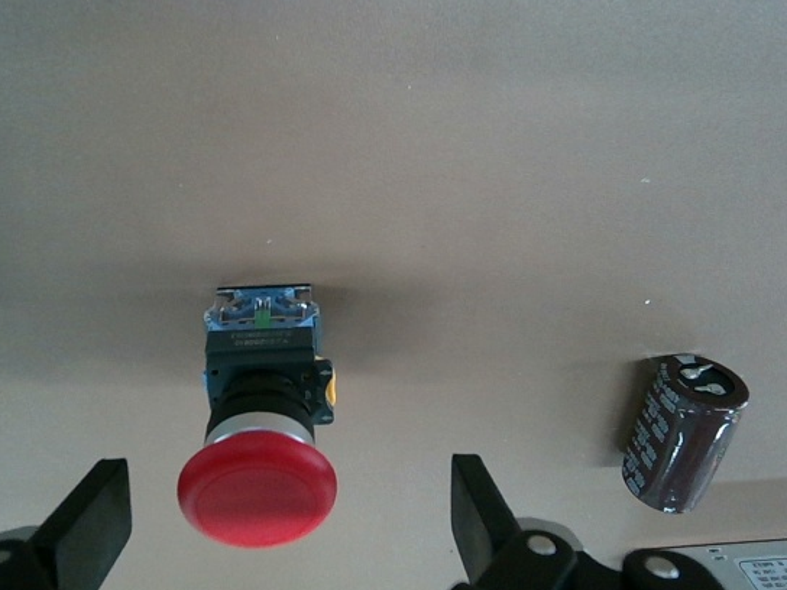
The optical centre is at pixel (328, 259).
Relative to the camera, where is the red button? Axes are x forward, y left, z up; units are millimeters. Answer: (128, 16, -51)
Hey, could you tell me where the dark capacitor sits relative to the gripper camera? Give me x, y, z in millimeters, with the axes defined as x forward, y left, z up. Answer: (208, -133, -66)
